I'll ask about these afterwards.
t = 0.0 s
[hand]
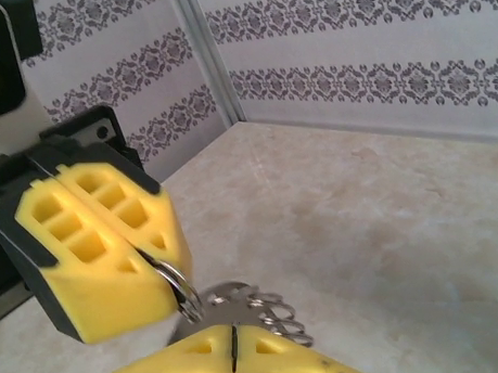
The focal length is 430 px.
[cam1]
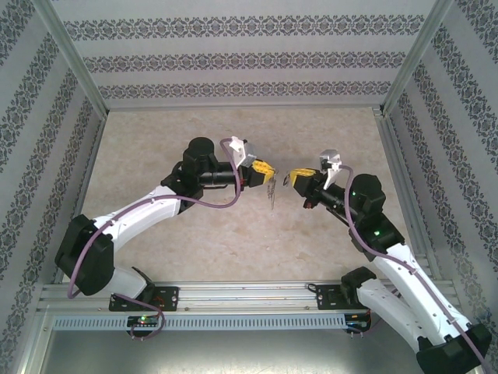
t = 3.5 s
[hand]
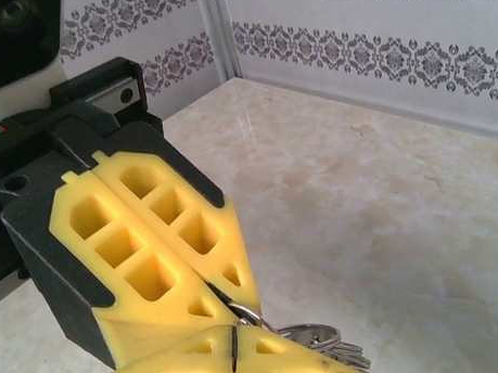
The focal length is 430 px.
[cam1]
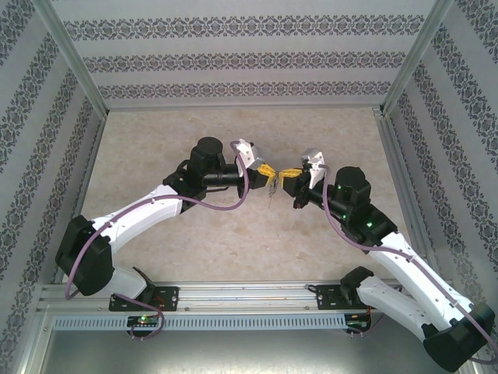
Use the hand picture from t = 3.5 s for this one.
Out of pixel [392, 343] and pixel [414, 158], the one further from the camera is pixel [414, 158].
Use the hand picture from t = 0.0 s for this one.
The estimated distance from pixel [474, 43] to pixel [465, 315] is 14.1 in.
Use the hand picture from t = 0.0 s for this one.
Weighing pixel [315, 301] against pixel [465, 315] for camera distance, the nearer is pixel [465, 315].
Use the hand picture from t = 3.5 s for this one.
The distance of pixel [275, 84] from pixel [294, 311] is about 22.3 in.
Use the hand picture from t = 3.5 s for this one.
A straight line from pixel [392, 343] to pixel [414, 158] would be 11.1 in long.
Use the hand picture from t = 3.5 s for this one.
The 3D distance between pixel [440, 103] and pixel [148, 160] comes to 24.5 in.
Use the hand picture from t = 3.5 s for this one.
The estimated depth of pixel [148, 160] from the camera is 5.0 in.
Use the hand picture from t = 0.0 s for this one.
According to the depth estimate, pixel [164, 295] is 5.1 in from the camera.
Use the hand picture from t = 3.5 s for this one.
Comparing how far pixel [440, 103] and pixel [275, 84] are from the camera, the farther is pixel [275, 84].
